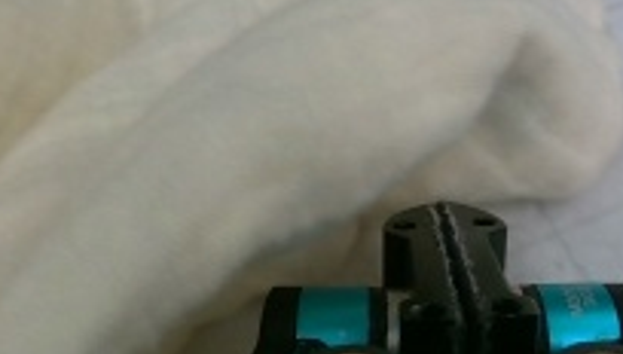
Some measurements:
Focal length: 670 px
Prompt: checking depth order, the point at x=508, y=325 or the point at x=505, y=196 nearer the camera?
Response: the point at x=508, y=325

Prompt: What is the distance between the camera and the point at x=343, y=123, in mm?
Response: 98 mm

Prompt: please estimate depth for the point at x=419, y=47
(in mm)
Response: 99 mm

Prompt: I want to know how far the point at x=407, y=184 is from the camera. (in mm)
Response: 102 mm

Prompt: Which is closest to the camera between the point at x=367, y=62 and the point at x=47, y=105?
Response: the point at x=367, y=62

Prompt: What is the true 3D distance from the point at x=419, y=47 to the point at x=343, y=123, in mm?
Response: 16 mm

